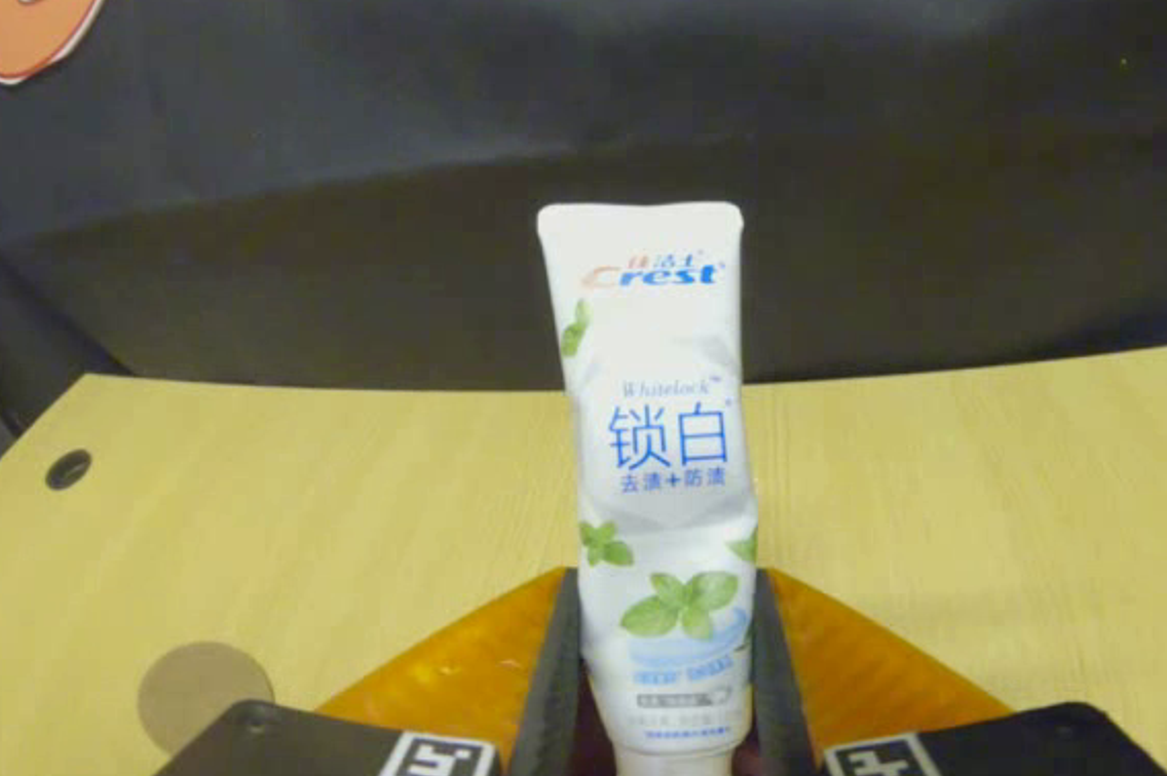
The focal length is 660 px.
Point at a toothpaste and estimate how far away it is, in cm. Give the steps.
Location: (660, 467)
Edges: (576, 515), (757, 506)
Apparent size = √((757 − 576)² + (515 − 506)²) = 181 px
True size ≈ 3.4 cm
Distance from the camera = focal length × true size / apparent size = 660 × 3.4 / 181 = 12.4 cm
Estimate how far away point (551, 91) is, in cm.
32.4
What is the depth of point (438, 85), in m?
0.33
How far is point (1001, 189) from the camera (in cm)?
33.0
